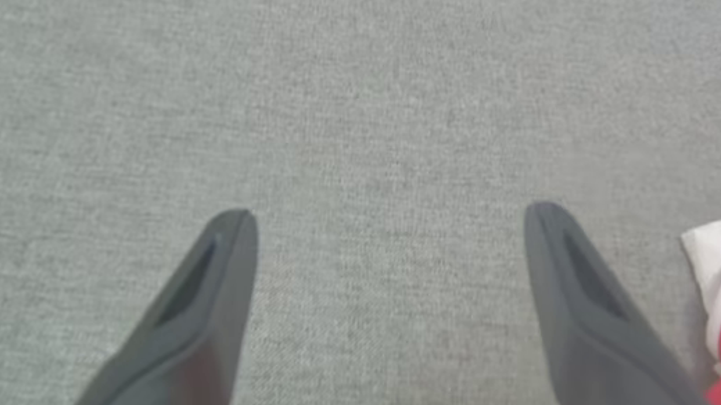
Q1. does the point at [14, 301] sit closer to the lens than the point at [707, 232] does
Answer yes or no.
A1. Yes

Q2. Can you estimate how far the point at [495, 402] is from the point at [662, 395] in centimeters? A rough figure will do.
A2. About 13cm

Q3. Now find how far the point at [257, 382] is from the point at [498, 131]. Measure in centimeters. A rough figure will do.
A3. About 12cm

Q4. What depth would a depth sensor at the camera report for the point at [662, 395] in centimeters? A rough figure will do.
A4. About 7cm

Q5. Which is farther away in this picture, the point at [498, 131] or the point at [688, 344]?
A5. The point at [498, 131]

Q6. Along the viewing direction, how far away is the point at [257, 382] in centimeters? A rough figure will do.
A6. About 19cm

